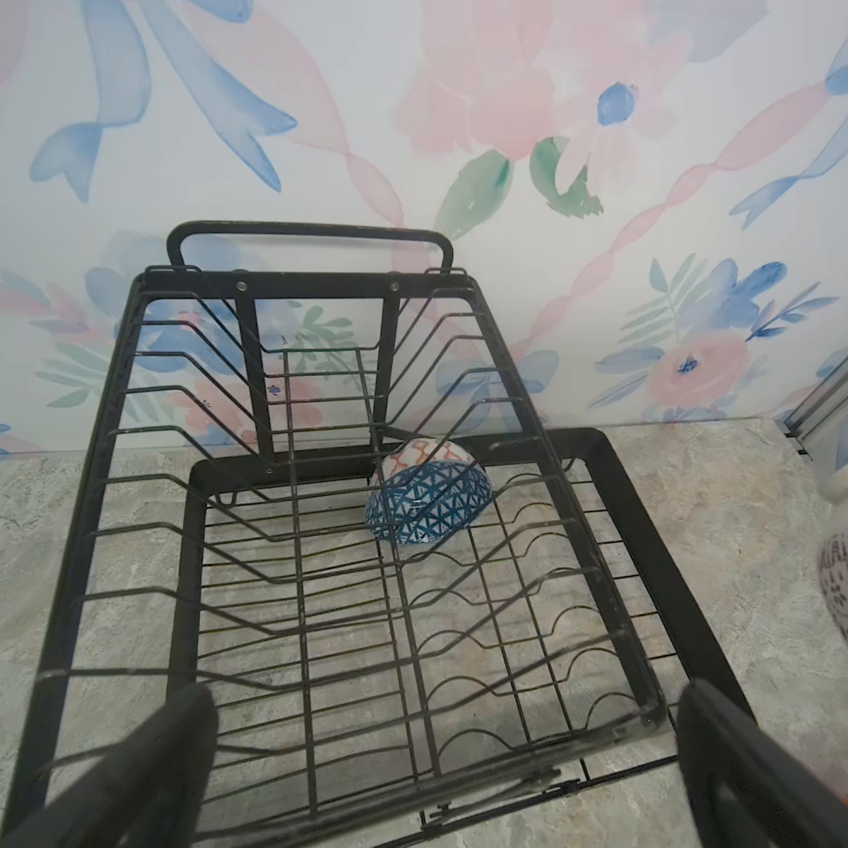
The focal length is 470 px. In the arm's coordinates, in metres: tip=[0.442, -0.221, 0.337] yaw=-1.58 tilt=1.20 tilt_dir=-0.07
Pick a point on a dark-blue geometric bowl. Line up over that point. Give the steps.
Dark-blue geometric bowl: at (430, 506)
Spot straight below the gripper: (399, 781)
Gap right in the image ≈ 0.030 m
Gap up in the image ≈ 0.203 m
Image right, in the arm's axes = (cos(yaw), sin(yaw)) = (cos(-1.58), sin(-1.58)) = (-0.009, -1.000)
Image up, in the arm's axes = (-sin(yaw), cos(yaw)) = (1.000, -0.009)
Move = gap right × image right + gap up × image up = 0.030 × (-0.009, -1.000) + 0.203 × (1.000, -0.009) = (0.203, -0.032) m
New position = tip + move = (0.442, -0.221) + (0.203, -0.032) = (0.645, -0.253) m
Length of the move = √(0.203² + (-0.032)²) = 0.206 m
Lined up before moving (within 0.02 m)? 0.206 ≥ 0.02, so no
